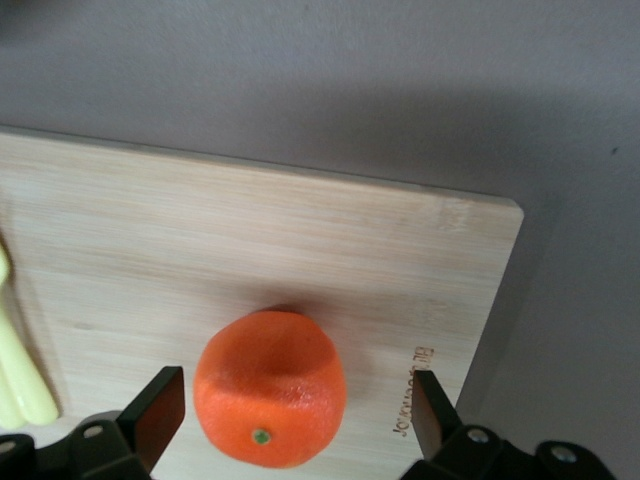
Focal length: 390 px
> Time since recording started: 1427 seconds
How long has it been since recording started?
1427 seconds
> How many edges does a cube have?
A cube has 12 edges.
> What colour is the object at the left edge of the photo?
Pale yellow-green
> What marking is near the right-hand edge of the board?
Small brown lettering
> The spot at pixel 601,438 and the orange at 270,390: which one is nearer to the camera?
orange at 270,390
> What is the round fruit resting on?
A wooden board
